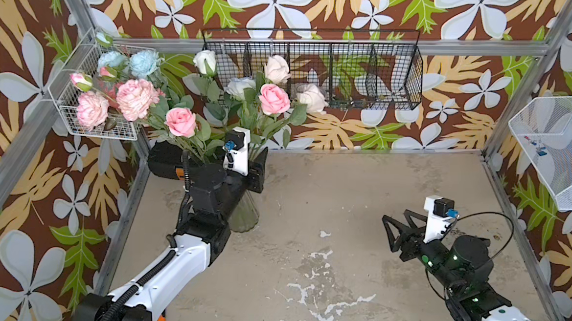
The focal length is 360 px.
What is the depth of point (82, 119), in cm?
61.8
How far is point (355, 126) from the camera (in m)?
1.19
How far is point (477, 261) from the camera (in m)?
0.60
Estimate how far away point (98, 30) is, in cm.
92.6
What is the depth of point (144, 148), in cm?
122.2
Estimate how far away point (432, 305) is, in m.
0.91
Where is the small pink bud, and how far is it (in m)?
(81, 81), 0.583 m
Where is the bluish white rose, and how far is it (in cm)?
(236, 86), 81.4 cm
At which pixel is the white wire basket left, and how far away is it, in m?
(103, 91), 0.632 m
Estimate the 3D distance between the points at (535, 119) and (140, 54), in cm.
105.9
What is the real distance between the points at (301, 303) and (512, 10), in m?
0.91
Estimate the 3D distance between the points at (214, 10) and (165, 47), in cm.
16.4
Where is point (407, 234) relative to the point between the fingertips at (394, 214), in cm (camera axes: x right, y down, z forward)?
0.1, 3.4, -9.3
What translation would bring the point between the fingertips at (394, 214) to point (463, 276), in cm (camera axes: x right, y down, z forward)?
7.9, 9.8, -16.7
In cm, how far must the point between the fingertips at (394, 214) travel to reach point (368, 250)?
22.2
